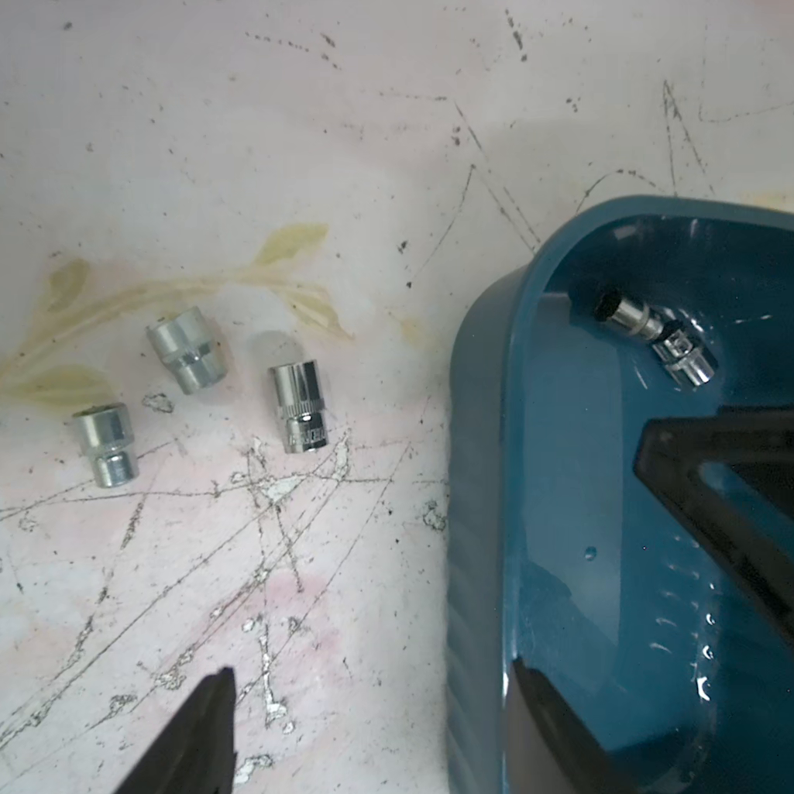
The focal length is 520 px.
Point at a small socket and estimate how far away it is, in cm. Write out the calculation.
Location: (101, 425)
Opposite edges: (98, 406), (114, 486)
Apparent span = sqrt((114 - 98)^2 + (486 - 406)^2) = 82 px
Real span ≈ 2.4 cm
Distance = focal length * real span / apparent span = 520 * 2.4 / 82 = 15.2 cm
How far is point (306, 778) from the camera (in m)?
0.199
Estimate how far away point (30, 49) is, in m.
0.163
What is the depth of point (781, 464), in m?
0.121
